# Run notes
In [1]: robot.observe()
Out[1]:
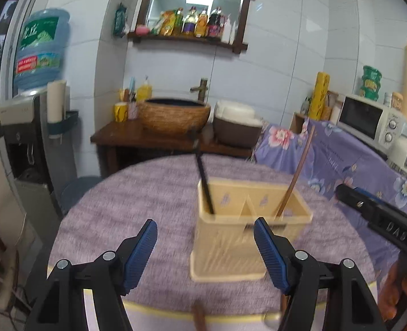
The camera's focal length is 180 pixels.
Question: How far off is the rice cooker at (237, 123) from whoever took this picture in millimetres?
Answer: 716 millimetres.

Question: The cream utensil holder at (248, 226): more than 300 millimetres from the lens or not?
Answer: Nope.

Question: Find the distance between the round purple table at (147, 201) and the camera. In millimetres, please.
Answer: 387 millimetres.

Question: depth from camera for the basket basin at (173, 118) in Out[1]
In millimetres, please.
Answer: 743 millimetres.

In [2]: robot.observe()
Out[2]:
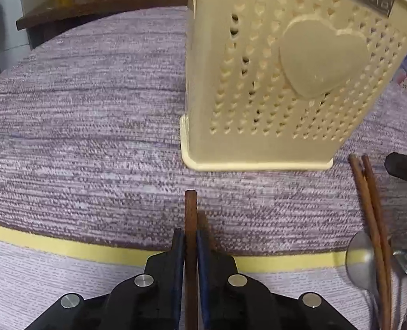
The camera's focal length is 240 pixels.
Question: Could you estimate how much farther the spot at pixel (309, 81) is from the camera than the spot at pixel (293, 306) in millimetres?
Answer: 49 millimetres.

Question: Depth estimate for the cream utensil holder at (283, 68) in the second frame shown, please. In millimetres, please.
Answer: 108 millimetres.

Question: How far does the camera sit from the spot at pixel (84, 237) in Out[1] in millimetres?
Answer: 257 millimetres.

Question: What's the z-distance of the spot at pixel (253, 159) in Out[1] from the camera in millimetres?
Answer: 819 millimetres.

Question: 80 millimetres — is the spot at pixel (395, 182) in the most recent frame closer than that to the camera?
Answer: Nope.

